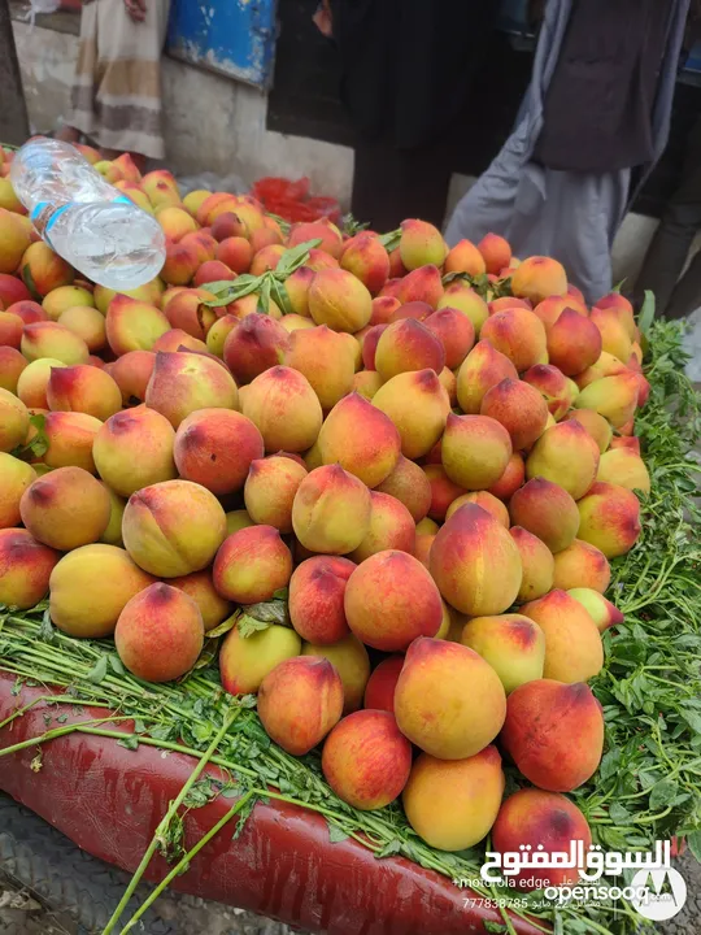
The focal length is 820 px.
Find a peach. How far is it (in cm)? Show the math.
Position in the image: (448, 699)
Edge pixels: (418, 639), (474, 753)
Apparent size = sqrt((474 - 418)^2 + (753 - 639)^2) = 127 px
Real size ≈ 6.9 cm
Depth = focal length * real size / apparent size = 820 * 6.9 / 127 = 44.6 cm
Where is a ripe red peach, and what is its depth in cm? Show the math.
Position in the image: (554, 734)
Edge pixels: (538, 679), (570, 791)
Apparent size = sqrt((570 - 538)^2 + (791 - 679)^2) = 116 px
Real size ≈ 6.5 cm
Depth = focal length * real size / apparent size = 820 * 6.5 / 116 = 45.9 cm
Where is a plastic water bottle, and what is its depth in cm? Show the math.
Position in the image: (86, 216)
Edge pixels: (18, 151), (152, 278)
Apparent size = sqrt((152 - 18)^2 + (278 - 151)^2) = 185 px
Real size ≈ 16.9 cm
Depth = focal length * real size / apparent size = 820 * 16.9 / 185 = 74.9 cm
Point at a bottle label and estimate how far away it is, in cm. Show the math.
Position in the image: (53, 214)
Edge pixels: (31, 221), (126, 196)
Apparent size = sqrt((126 - 31)^2 + (221 - 196)^2) = 98 px
Real size ≈ 8.7 cm
Depth = focal length * real size / apparent size = 820 * 8.7 / 98 = 72.8 cm
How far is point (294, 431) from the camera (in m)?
0.552
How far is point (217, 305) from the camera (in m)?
0.675
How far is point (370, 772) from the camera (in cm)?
45.2
